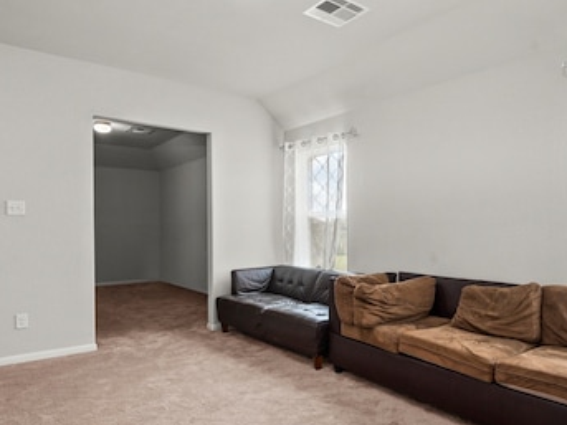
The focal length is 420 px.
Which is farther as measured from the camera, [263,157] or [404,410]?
[263,157]

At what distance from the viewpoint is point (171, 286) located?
28.7 ft

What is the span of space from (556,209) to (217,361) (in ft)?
9.92

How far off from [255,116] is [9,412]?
384 cm

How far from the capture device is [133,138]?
7.57m

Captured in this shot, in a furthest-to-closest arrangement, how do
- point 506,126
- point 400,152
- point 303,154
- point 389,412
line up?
point 303,154
point 400,152
point 506,126
point 389,412

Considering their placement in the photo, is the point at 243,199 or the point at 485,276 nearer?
the point at 485,276

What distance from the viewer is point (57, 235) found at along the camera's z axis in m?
4.16

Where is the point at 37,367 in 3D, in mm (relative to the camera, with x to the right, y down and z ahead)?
(-2049, 1328, 3740)

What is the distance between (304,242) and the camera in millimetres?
5136

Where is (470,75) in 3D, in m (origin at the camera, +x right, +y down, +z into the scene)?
(1.59, -1.15, 3.42)

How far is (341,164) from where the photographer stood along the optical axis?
15.1 ft

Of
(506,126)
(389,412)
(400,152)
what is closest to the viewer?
(389,412)

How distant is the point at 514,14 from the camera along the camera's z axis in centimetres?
282

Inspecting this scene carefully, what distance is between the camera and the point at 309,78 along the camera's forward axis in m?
4.55

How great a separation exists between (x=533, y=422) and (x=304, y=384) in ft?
5.24

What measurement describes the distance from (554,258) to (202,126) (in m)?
3.82

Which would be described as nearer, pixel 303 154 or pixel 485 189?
pixel 485 189

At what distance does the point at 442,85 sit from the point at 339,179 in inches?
57.8

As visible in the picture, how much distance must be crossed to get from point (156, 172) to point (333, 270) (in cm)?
643

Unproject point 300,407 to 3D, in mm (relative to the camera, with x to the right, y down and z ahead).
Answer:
(125, 1296, 2712)

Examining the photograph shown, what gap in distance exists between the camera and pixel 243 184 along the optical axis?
5271mm

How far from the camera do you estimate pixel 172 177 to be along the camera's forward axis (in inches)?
361
